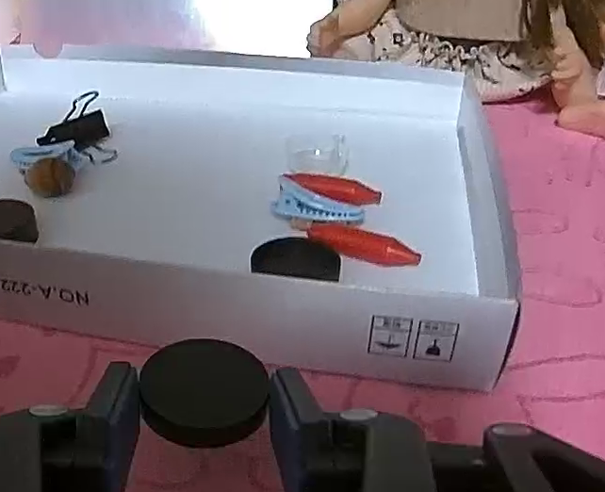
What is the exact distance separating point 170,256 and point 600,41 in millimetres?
339

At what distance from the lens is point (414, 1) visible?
0.461 meters

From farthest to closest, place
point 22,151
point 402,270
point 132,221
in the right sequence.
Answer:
point 22,151 → point 132,221 → point 402,270

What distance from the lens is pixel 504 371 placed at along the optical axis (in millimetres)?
229

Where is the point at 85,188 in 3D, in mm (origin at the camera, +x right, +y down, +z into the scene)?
(-102, -27, 318)

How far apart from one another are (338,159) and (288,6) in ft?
0.566

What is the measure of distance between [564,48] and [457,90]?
7.9 centimetres

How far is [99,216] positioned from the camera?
297 mm

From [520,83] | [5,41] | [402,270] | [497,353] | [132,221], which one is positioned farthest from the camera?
[5,41]

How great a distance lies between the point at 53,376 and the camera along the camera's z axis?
213mm

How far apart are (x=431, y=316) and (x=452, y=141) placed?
194 millimetres

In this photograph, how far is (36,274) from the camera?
0.218m

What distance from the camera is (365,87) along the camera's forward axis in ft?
1.314

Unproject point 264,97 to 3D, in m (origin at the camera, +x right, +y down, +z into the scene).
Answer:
(-0.022, -0.087, 0.408)

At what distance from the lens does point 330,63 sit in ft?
1.313

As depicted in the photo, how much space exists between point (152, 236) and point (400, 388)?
125 mm

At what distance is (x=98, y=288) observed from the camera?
0.710 feet

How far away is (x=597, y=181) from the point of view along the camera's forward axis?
1.189 ft

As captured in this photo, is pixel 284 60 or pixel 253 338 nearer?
pixel 253 338

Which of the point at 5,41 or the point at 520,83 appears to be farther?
the point at 5,41

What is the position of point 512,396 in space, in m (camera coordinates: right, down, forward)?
(0.069, 0.049, 0.219)

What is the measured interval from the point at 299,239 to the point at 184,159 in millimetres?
100

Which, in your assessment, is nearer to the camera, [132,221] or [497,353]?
[497,353]
